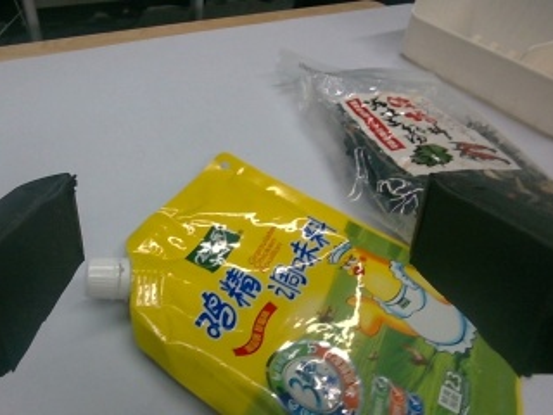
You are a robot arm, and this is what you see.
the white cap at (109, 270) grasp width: 2.0 cm
